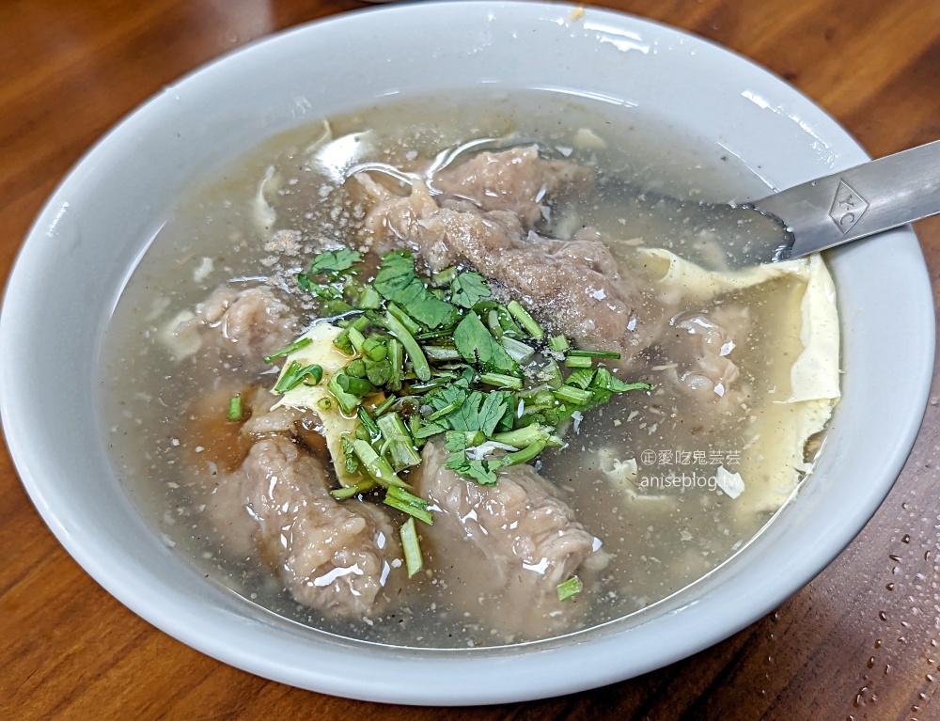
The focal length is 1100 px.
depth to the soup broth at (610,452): 8 in.
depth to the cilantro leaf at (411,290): 8 in.
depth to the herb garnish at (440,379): 8 in.
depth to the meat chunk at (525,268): 8 in.
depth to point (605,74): 9 in.
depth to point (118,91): 10 in.
